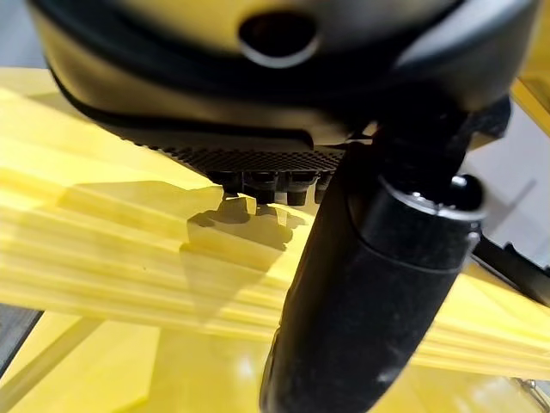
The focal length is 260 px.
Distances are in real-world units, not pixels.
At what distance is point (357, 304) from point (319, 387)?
0.105ft

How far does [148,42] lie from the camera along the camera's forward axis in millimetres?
43

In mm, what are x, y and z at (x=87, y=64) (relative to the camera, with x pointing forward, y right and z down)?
(45, -35, -26)

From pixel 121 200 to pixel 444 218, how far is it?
121 mm

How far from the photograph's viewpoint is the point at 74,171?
11.6cm

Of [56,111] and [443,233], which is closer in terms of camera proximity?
[443,233]

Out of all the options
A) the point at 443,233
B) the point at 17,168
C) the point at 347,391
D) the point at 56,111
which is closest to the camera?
the point at 443,233

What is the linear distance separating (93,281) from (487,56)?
142mm

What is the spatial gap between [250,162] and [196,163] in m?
0.018

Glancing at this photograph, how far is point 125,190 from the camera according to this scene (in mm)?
121

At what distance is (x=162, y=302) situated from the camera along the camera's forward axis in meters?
0.118

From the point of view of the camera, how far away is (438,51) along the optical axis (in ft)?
0.146

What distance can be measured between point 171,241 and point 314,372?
0.081m

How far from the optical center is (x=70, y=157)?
12.3 cm

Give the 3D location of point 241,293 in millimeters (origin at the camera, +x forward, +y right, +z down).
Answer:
(126, -22, 38)

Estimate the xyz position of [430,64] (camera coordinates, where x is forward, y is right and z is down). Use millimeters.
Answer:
(46, 25, -27)

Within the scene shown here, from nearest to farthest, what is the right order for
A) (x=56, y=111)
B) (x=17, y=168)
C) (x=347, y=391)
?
(x=347, y=391), (x=17, y=168), (x=56, y=111)

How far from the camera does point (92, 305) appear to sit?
110mm

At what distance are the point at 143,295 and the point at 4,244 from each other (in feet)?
0.169

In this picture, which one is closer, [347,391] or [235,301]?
[347,391]

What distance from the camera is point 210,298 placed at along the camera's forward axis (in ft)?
0.404

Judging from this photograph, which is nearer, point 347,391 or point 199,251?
point 347,391

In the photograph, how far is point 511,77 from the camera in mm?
51
